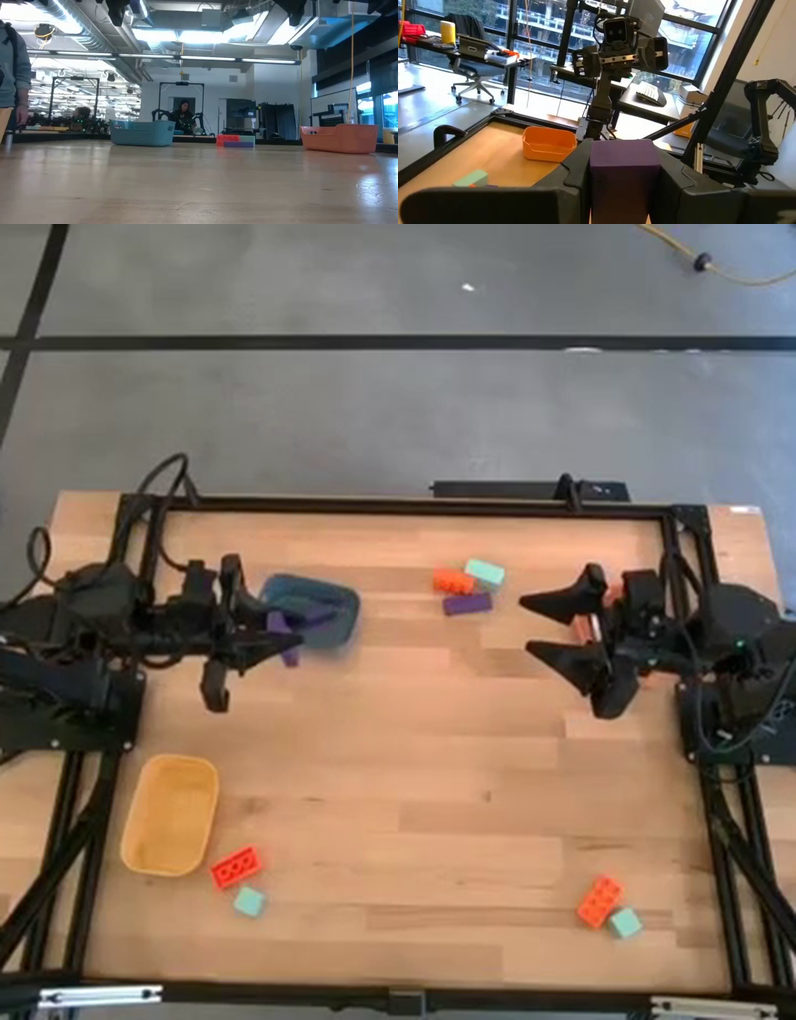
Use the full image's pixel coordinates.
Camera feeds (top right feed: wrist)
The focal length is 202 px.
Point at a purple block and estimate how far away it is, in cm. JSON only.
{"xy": [622, 163], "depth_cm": 7.4}
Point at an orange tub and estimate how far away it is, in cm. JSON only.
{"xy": [547, 143], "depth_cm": 65.5}
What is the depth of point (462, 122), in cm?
218.4
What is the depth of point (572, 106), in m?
3.21
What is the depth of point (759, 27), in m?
0.57
